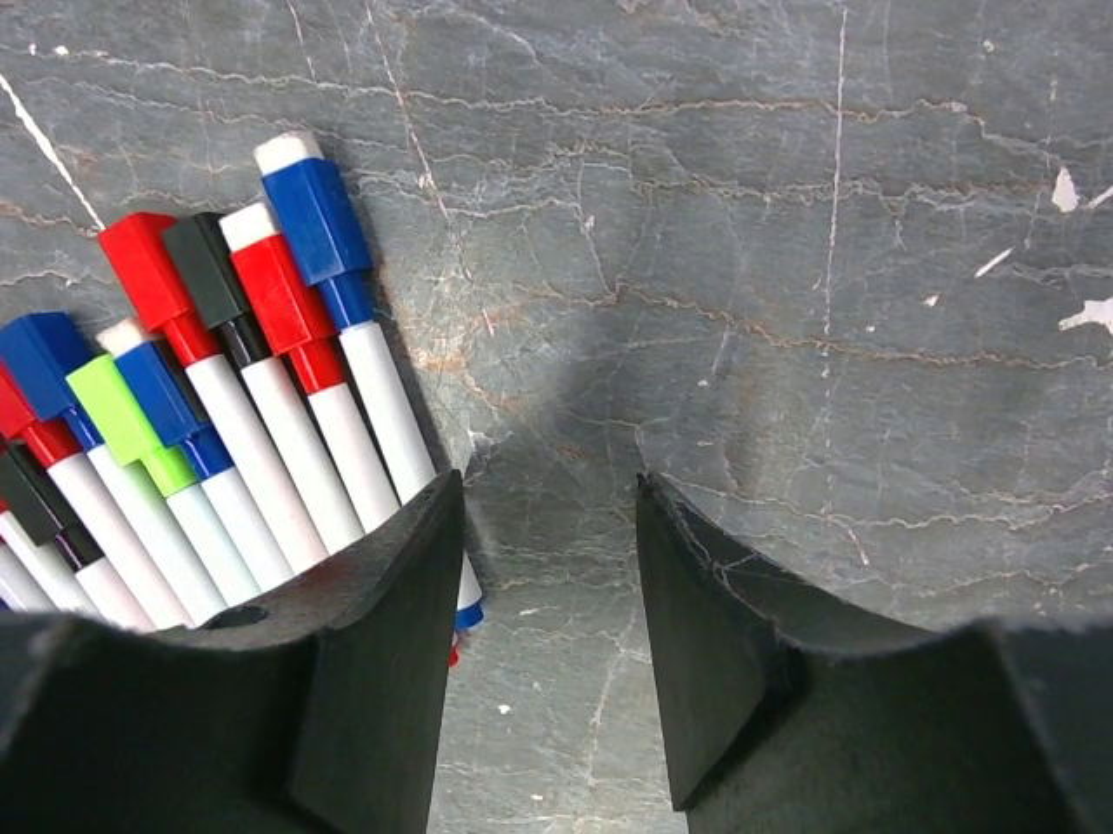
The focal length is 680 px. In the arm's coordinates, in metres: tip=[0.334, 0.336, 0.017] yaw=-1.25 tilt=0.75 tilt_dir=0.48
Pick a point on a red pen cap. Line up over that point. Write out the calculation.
Red pen cap: at (133, 247)
Where the gripper would land: (552, 488)
Gap right in the picture ≈ -0.090 m
Gap up in the picture ≈ 0.054 m
Picture right, in the arm's axes = (cos(yaw), sin(yaw)) = (cos(-1.25), sin(-1.25)) = (0.315, -0.949)
Picture up, in the arm's axes = (-sin(yaw), cos(yaw)) = (0.949, 0.315)
Move = gap right · picture right + gap up · picture up = -0.090 · (0.315, -0.949) + 0.054 · (0.949, 0.315) = (0.023, 0.102) m
Goal = tip + move = (0.334, 0.336) + (0.023, 0.102) = (0.357, 0.438) m
Length of the move = √(0.023² + 0.102²) = 0.105 m
Lined up before the move (within 0.02 m)? 0.105 ≥ 0.02, so no
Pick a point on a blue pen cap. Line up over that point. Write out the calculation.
Blue pen cap: at (44, 346)
Where the gripper would land: (552, 488)
Gap right in the picture ≈ -0.116 m
Gap up in the picture ≈ 0.032 m
Picture right, in the arm's axes = (cos(yaw), sin(yaw)) = (cos(-1.25), sin(-1.25)) = (0.315, -0.949)
Picture up, in the arm's axes = (-sin(yaw), cos(yaw)) = (0.949, 0.315)
Move = gap right · picture right + gap up · picture up = -0.116 · (0.315, -0.949) + 0.032 · (0.949, 0.315) = (-0.006, 0.120) m
Goal = tip + move = (0.334, 0.336) + (-0.006, 0.120) = (0.328, 0.456) m
Length of the move = √((-0.006)² + 0.120²) = 0.120 m
Lined up before the move (within 0.02 m)? 0.120 ≥ 0.02, so no
